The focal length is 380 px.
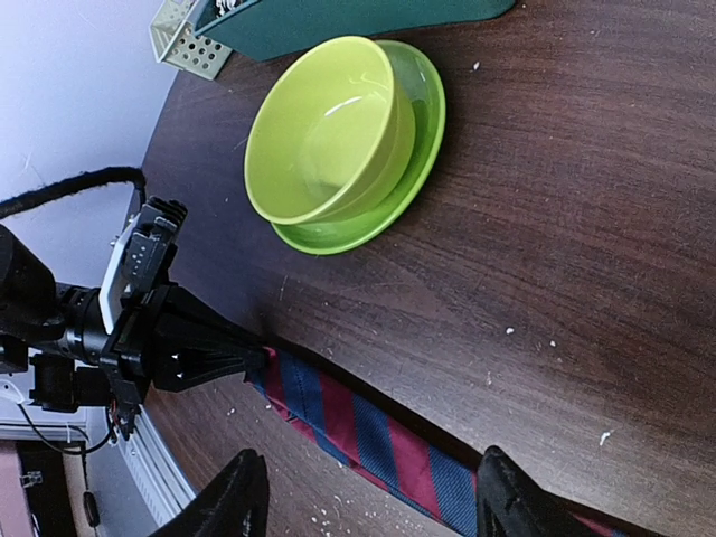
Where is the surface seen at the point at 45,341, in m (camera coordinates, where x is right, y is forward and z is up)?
(-0.231, 0.204, -0.055)

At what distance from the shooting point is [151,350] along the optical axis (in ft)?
0.689

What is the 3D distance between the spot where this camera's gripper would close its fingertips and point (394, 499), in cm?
12.1

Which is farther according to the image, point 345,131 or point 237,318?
point 237,318

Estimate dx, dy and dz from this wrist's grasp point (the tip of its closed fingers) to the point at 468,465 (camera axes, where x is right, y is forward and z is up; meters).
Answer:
(0.049, 0.069, -0.042)

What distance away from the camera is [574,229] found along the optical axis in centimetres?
15.3

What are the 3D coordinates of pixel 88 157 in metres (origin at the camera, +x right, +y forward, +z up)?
(-0.487, 0.532, 0.193)

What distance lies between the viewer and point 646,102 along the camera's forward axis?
0.134 meters

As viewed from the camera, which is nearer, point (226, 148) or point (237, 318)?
point (237, 318)

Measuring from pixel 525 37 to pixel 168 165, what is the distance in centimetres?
47.5

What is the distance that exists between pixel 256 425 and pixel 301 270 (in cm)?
12.6

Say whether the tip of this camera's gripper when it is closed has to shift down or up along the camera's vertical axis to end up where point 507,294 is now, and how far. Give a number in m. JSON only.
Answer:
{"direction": "up", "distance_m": 0.041}

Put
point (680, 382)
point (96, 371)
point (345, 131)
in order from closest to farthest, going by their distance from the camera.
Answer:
point (680, 382) < point (345, 131) < point (96, 371)

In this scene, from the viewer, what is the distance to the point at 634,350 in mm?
128

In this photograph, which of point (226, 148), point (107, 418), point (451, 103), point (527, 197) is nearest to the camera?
point (527, 197)

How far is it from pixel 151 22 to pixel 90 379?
60.8 cm

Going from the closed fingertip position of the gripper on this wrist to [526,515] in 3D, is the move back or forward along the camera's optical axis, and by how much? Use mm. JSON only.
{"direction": "back", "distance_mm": 32}

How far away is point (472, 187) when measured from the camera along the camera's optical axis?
7.42 inches

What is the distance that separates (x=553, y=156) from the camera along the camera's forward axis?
0.163 m

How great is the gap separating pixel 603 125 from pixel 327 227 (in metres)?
0.168

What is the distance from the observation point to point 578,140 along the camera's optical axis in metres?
0.155

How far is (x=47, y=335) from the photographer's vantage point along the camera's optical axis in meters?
0.200

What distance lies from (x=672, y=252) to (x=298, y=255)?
0.738ft

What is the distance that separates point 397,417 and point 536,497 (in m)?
0.136

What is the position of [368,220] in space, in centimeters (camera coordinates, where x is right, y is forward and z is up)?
(0.3, 21.1, 2.5)

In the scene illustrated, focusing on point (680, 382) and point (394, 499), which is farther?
point (394, 499)

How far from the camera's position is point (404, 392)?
7.63 inches
